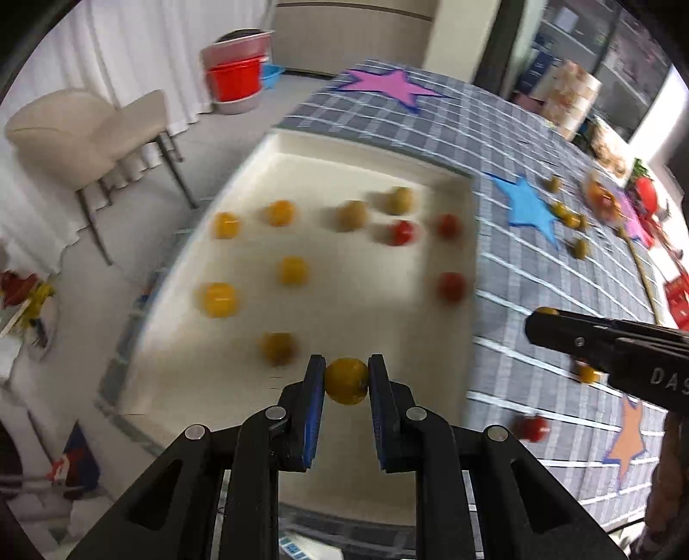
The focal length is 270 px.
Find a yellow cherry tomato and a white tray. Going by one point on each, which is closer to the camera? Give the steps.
Yellow cherry tomato: at (346, 381), depth: about 11.1 cm
White tray: at (364, 150), depth: about 23.5 cm
Compare the depths: 11.1 < 23.5
Answer: yellow cherry tomato
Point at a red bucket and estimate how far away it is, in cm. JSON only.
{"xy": [234, 79], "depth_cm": 100.7}
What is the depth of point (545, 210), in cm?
26.9
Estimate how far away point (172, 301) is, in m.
0.161
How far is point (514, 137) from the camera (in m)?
0.348
